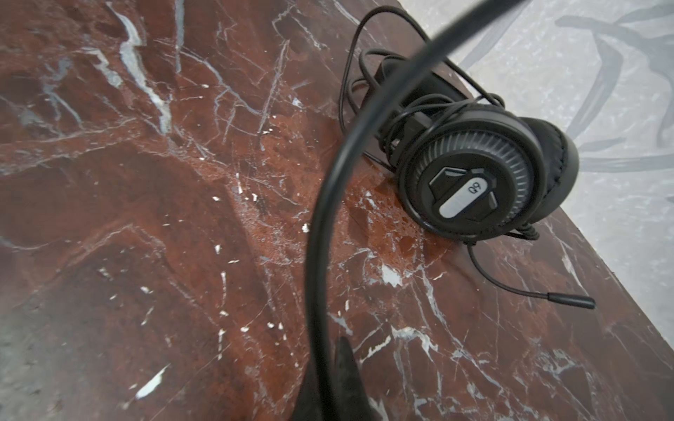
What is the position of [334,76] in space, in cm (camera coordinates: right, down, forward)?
(0.8, -14.8, 27.6)

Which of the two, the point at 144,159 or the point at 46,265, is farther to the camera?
the point at 144,159

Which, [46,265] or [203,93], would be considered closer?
[46,265]

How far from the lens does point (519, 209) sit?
0.171 m

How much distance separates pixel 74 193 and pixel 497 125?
0.257 metres

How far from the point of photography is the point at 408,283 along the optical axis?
0.645 ft

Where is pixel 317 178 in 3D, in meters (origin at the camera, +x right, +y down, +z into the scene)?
(-0.009, -0.027, 0.204)

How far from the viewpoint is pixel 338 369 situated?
0.240 feet

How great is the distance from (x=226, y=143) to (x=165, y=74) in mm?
71

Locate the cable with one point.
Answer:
[316,225]

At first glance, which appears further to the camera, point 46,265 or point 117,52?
point 117,52

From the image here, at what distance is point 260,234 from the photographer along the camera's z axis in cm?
16.3

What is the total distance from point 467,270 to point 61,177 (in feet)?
1.016

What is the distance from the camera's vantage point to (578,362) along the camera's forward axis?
0.243m

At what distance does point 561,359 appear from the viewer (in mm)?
234

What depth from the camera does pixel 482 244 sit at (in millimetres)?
258

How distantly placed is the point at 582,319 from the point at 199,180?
42.5 centimetres

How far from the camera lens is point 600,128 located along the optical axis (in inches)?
13.92
